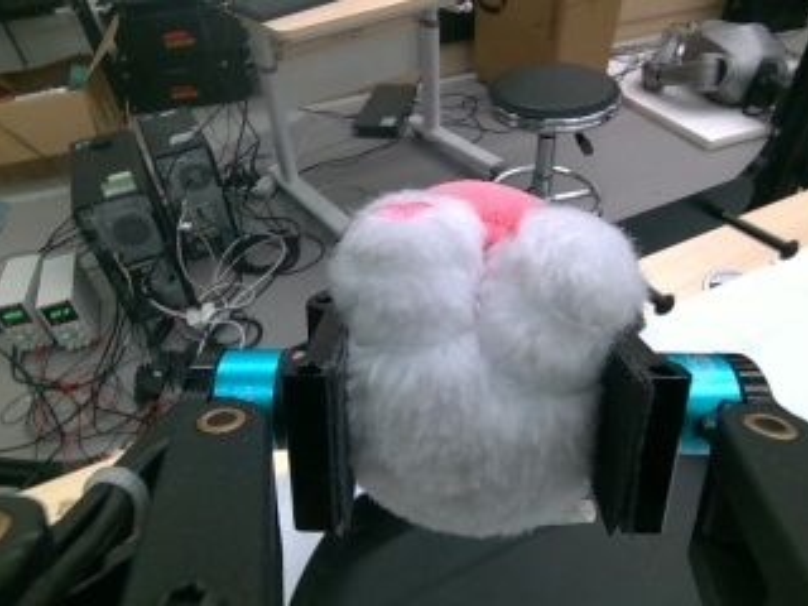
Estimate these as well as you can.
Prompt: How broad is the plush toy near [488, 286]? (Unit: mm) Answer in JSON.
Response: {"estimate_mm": 41}

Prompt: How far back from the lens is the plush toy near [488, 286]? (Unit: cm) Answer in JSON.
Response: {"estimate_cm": 8.4}

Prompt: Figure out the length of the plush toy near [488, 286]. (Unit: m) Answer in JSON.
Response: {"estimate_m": 0.060}

